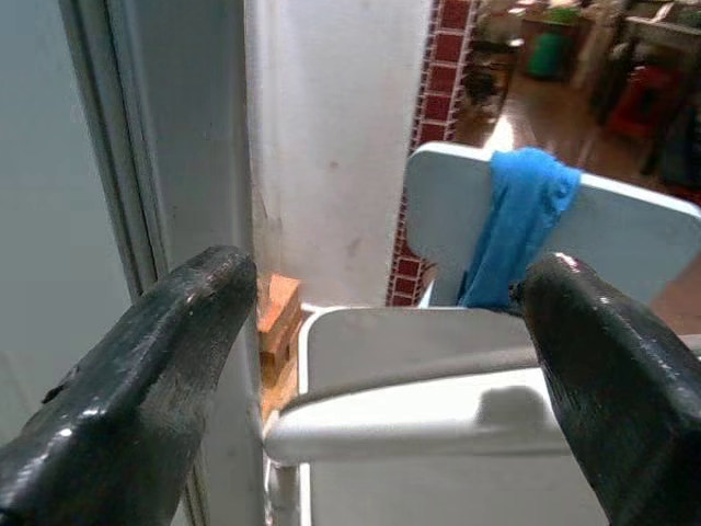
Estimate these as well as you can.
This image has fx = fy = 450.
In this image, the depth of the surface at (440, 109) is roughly seven hundred ninety-eight millimetres.
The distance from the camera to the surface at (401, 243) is nine hundred forty-seven millimetres.
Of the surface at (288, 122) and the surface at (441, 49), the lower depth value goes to the surface at (441, 49).
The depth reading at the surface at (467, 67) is seven hundred sixty-one millimetres.
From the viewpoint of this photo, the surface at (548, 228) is five hundred forty-three millimetres away.
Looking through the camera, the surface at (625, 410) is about sixty-seven millimetres away.
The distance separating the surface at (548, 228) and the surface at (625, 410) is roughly five hundred twenty millimetres.
